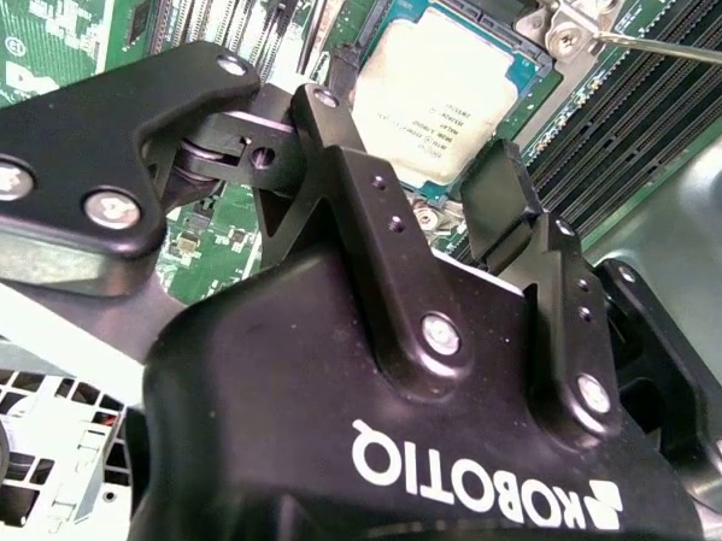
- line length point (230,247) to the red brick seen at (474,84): Not in this picture
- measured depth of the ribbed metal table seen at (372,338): Not in frame
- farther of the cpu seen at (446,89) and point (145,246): The cpu seen at (446,89)
